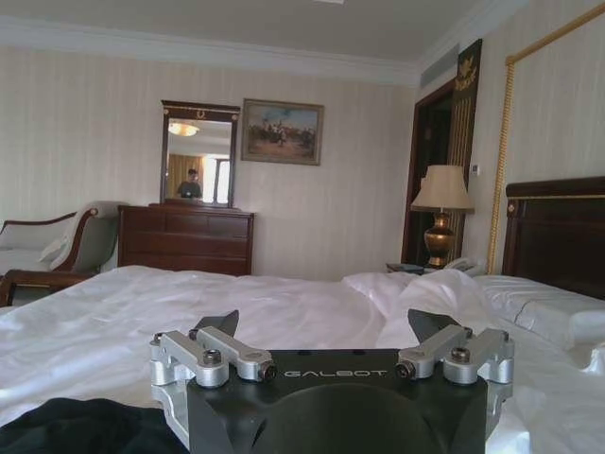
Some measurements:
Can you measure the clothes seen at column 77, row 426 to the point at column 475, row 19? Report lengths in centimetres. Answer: Around 330 cm, point to point.
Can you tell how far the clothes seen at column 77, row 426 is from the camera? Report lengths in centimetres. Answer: 47 cm from the camera.
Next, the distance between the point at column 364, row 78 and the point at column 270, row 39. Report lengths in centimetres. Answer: 101 cm
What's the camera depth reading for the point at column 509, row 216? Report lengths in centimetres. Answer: The camera is 213 cm from the point at column 509, row 216.
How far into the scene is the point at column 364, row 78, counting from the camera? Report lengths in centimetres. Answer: That's 378 cm.
